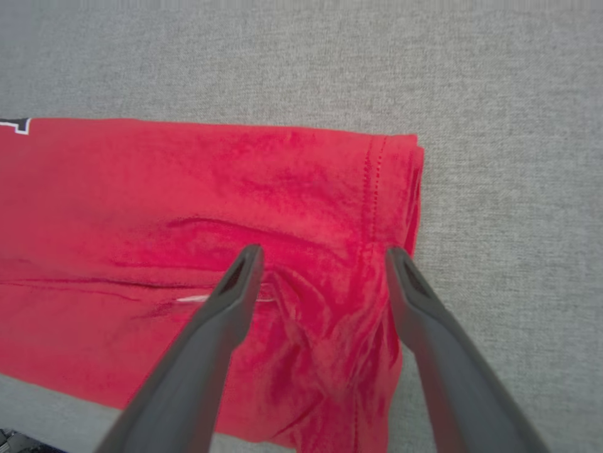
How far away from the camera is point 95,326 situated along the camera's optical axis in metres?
0.160

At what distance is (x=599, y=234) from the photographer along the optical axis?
0.113m

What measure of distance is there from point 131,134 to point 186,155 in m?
0.034

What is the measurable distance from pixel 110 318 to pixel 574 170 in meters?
0.222

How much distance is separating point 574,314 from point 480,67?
4.37 inches

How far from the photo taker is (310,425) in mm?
127

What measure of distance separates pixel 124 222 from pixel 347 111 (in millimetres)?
122

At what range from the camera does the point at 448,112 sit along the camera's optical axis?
13.5cm

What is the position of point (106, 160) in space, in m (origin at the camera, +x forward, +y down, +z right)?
(0.159, -0.034, -0.100)

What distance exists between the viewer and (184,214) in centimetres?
14.4

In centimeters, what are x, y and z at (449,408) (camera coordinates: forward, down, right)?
(6.0, 3.6, 2.9)

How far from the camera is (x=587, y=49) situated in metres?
0.125

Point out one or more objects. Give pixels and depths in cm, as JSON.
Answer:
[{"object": "hem", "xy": [379, 189], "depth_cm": 12.0}]

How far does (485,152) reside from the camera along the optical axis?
128mm

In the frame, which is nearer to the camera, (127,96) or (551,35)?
(551,35)

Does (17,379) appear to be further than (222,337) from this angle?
Yes

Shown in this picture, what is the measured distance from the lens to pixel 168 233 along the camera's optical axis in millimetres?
149

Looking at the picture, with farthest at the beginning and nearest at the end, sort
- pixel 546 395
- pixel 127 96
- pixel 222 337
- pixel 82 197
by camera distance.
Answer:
pixel 127 96
pixel 82 197
pixel 546 395
pixel 222 337
